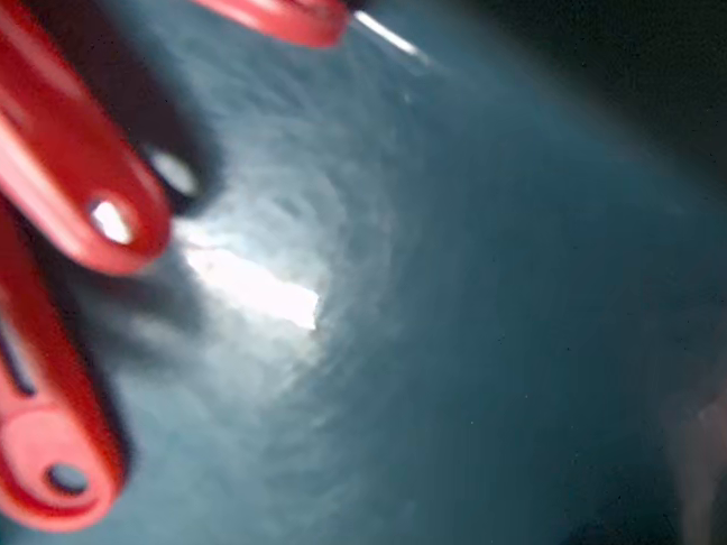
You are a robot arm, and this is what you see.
### What's the range from the camera to the surface at (488, 370)?
[1] 0.8 inches
[2] 1.7 inches
[3] 3.5 inches
[3]

### i need the depth for the surface at (90, 398)
[1] 7.5 inches
[2] 3.8 inches
[3] 1.0 inches
[4] 1.9 inches
[2]

### Quick sanity check: the surface at (390, 36) more than 2 inches out from the camera?
[1] Yes
[2] No
[1]

### What's the depth to the surface at (28, 196)?
[1] 1.9 inches
[2] 4.9 inches
[3] 3.1 inches
[3]

### Depth reading at the surface at (164, 237)?
[1] 6.1 inches
[2] 3.3 inches
[3] 1.8 inches
[2]

### How far away does the surface at (678, 257) sit from the point where this was shot?
[1] 3.2 inches
[2] 1.6 inches
[1]

### what is distance of the surface at (319, 350) to the camera
[1] 7.1 inches
[2] 3.6 inches
[2]

